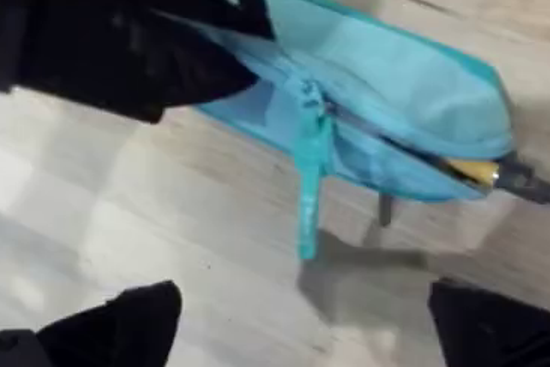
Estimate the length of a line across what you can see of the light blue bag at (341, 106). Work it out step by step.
Actual span ≈ 12.0 cm
Edge pixels: (256, 137), (476, 58)
Span in the image = sqrt((476 - 256)^2 + (137 - 58)^2) = 234 px
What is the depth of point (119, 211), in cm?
38.1
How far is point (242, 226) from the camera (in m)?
0.353
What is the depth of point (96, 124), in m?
0.375
